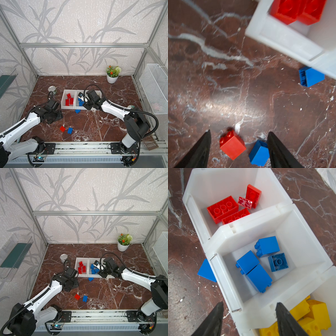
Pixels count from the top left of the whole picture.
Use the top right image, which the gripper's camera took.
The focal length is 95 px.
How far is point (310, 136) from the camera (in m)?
0.226
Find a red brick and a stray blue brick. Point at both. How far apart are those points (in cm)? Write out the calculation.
Red brick: pixel (232, 144), depth ~ 16.4 cm
Stray blue brick: pixel (311, 76), depth ~ 16.9 cm
Gap across the image ~ 18.0 cm
Depth gap = 16.9 - 16.4 = 0.5 cm
Total distance = sqrt(gap across the image**2 + depth gap**2) = sqrt(18.0**2 + 0.5**2) = 18.0 cm
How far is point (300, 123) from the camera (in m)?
0.211
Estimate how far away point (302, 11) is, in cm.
13.2
